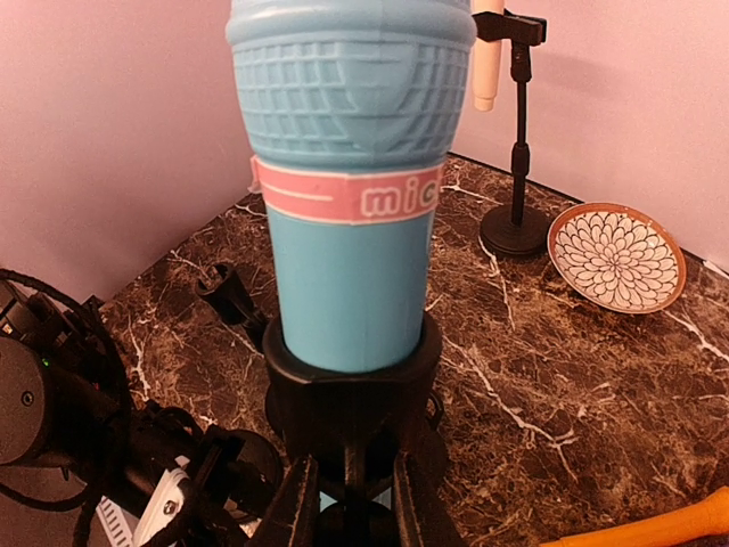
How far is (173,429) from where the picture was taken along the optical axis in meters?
0.212

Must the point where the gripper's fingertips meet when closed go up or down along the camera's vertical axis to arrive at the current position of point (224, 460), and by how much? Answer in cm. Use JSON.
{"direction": "down", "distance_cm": 4.8}

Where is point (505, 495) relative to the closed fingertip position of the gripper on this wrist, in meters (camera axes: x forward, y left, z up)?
(0.225, -0.146, -0.162)

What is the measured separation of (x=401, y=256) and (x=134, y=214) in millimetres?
754

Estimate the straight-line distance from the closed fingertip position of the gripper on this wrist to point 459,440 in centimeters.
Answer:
32.0

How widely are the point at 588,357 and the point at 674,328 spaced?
139 mm

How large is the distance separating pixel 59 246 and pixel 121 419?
23.52 inches

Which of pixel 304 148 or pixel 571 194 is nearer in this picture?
pixel 304 148

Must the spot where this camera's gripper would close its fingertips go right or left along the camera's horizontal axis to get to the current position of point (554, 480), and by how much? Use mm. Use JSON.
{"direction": "right", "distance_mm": 197}

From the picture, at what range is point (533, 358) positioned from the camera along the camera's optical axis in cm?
41.1

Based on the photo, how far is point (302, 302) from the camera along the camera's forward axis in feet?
0.252

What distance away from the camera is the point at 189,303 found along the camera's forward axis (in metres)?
0.598

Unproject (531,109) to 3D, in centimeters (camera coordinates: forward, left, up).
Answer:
(55.6, -29.1, 26.9)

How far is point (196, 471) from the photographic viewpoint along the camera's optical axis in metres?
0.172

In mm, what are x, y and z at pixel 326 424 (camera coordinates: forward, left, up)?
(86, 6, -35)

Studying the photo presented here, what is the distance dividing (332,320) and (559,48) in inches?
23.03

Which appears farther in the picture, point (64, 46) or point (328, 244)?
point (64, 46)

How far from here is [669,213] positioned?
46.2 cm

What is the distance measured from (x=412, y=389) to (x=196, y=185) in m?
0.770

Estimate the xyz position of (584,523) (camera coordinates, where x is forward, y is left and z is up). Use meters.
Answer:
(0.275, -0.221, -0.238)

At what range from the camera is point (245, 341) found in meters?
0.521

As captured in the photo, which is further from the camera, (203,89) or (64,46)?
(203,89)

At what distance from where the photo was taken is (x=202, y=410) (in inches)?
17.91

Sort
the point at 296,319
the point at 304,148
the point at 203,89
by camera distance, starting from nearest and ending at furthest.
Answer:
the point at 304,148 < the point at 296,319 < the point at 203,89

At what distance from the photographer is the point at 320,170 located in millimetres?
60

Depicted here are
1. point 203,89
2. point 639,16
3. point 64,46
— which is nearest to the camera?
point 639,16

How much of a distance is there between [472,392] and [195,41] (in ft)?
2.410
